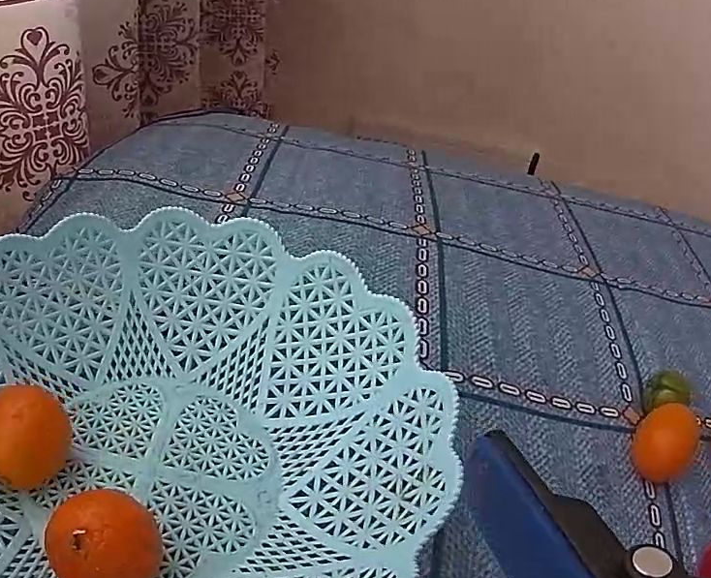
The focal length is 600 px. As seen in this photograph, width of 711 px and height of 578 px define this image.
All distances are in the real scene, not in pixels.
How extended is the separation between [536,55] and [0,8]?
3.498 ft

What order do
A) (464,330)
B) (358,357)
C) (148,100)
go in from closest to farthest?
(358,357)
(464,330)
(148,100)

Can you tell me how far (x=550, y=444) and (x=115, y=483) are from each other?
199mm

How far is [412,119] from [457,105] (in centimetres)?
10.4

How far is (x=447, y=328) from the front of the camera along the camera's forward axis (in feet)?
1.057

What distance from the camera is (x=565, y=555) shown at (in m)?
0.080

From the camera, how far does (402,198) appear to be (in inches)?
16.99

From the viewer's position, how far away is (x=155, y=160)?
16.10 inches

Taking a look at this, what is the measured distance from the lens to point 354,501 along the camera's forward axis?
0.691 ft

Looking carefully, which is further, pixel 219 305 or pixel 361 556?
pixel 219 305

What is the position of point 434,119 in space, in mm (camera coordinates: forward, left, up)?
(1237, -178, 356)

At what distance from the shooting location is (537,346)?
0.330 metres

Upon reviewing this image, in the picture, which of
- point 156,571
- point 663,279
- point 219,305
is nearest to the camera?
point 156,571

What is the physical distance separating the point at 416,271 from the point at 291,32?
0.953 meters

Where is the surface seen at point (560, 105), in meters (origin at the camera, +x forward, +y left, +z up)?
(1.189, -0.454, 0.381)

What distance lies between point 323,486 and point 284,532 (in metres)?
0.023

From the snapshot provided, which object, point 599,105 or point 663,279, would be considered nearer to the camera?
point 663,279

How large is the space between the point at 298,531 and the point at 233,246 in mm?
132

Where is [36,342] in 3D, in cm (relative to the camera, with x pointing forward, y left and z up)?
(23.7, 14.0, -2.5)

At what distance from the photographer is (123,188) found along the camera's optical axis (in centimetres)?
37.0

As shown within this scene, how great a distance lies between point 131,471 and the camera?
0.704 ft

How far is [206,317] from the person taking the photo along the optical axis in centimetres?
27.1

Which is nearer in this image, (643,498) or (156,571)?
(156,571)
